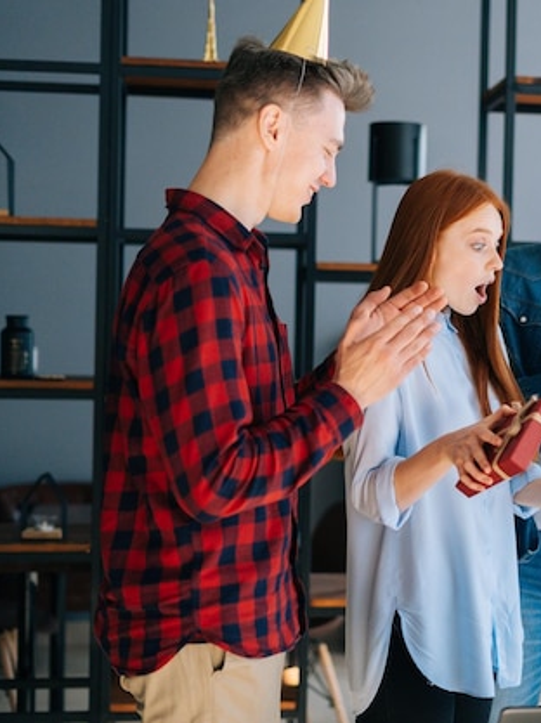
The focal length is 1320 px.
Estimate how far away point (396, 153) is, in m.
4.227
